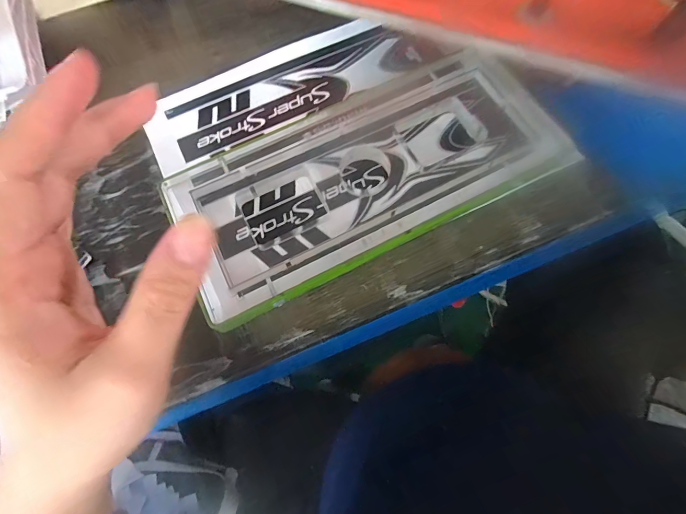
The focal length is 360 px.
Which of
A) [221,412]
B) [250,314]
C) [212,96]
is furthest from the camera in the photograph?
[221,412]

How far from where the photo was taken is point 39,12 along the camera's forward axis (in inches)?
30.27

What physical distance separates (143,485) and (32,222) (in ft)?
2.367

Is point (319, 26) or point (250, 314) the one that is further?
point (319, 26)

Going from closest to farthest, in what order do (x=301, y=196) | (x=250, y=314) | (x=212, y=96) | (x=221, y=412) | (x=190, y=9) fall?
(x=250, y=314) < (x=301, y=196) < (x=212, y=96) < (x=190, y=9) < (x=221, y=412)

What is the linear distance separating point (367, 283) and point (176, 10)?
370 millimetres

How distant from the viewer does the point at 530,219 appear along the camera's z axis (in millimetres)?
292

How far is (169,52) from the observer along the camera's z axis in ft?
1.246

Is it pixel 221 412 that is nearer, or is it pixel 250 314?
pixel 250 314

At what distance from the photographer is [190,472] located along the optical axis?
0.754 m

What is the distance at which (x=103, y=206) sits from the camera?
31.6 cm

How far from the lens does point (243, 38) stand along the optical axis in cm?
37.3

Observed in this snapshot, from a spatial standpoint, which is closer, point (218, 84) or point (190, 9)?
point (218, 84)

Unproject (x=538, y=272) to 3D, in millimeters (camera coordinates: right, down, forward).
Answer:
(333, 27, 620)

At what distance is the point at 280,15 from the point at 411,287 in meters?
0.308

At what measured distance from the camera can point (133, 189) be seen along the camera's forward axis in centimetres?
31.9

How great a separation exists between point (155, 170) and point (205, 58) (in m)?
0.138

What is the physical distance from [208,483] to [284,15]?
86.2cm

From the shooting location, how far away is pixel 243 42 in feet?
1.221

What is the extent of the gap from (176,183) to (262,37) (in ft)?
0.600

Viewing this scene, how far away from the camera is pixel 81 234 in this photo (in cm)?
30.5

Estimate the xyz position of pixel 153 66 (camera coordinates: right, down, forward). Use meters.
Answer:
(-0.194, -0.196, 0.374)

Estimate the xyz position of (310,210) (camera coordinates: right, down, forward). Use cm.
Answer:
(-2.7, -3.9, 30.4)
